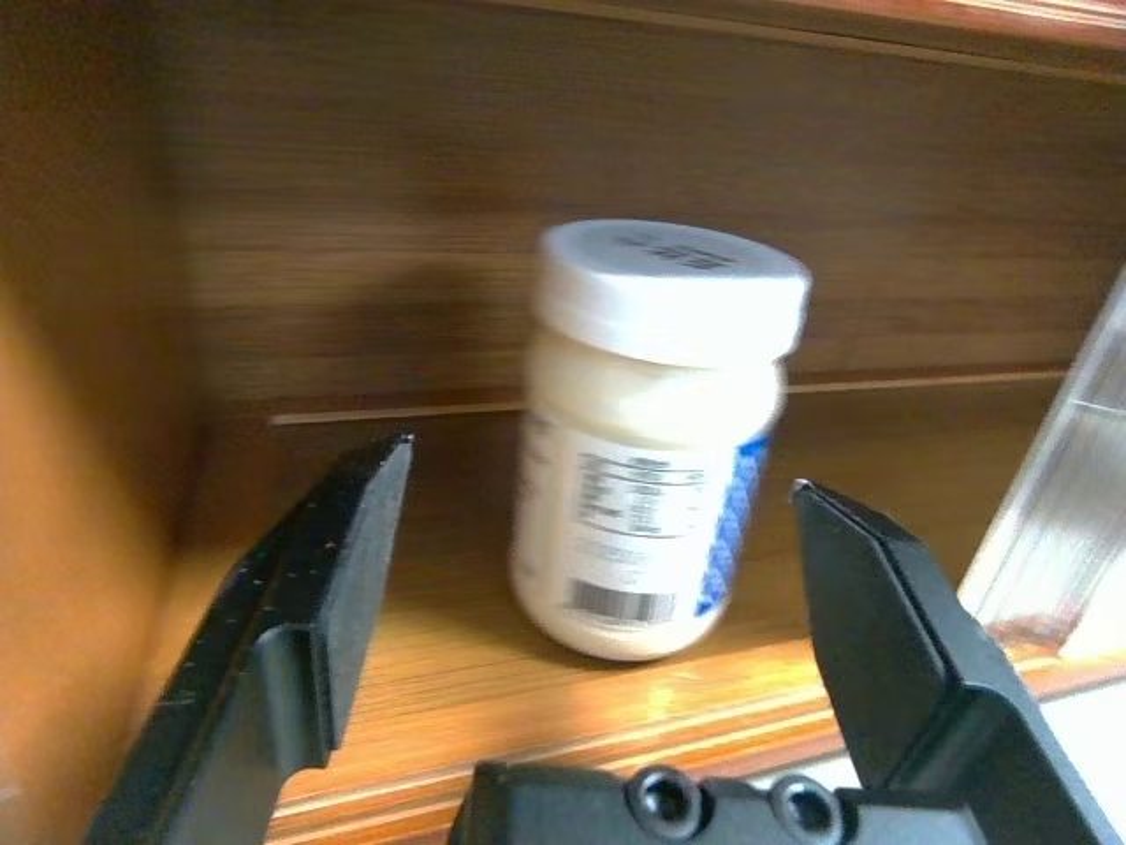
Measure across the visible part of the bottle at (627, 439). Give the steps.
Real size: about 5.5 cm
Opposite edges: (523, 427), (765, 456)
Size in pixels = sqrt((765 - 523)^2 + (456 - 427)^2) = 244 px
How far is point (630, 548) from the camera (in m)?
0.154
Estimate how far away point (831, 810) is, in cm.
6.2
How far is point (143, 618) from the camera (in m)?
0.157
